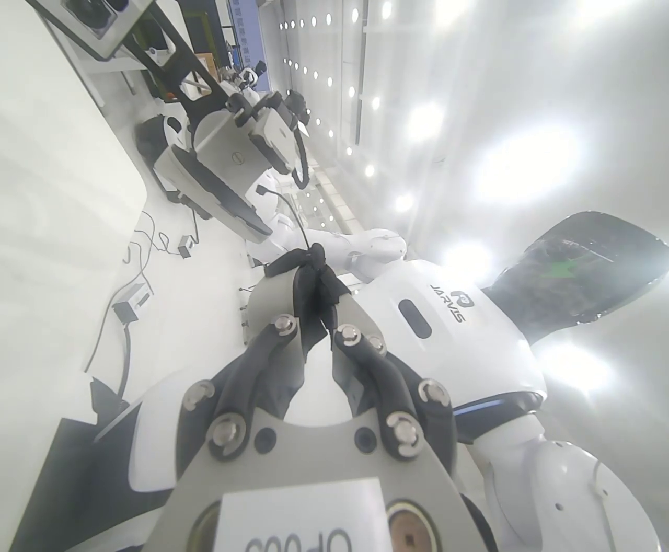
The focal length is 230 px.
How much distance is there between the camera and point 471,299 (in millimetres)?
362

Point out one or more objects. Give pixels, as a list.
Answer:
- zip tie [261,189]

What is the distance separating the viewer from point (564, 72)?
8.670 ft

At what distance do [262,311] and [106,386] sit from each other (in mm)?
951

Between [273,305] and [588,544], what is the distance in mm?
385

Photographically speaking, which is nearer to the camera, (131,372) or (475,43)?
(131,372)

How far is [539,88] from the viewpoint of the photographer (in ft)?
9.345

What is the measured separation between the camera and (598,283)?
0.378m

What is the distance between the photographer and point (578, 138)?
2702mm

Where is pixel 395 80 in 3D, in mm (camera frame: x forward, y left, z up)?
(4462, -1409, 3700)

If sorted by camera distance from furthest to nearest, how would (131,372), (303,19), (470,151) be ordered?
(303,19)
(470,151)
(131,372)

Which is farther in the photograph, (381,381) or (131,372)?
(131,372)

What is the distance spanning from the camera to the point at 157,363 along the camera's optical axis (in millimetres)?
1538

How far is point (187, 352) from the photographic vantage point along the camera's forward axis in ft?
6.414

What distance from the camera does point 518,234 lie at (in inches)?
137.60

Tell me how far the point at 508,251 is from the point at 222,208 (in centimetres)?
464.4

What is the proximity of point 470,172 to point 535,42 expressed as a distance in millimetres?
1512

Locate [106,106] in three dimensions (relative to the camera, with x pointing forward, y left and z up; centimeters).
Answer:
(165.3, 152.9, 118.6)
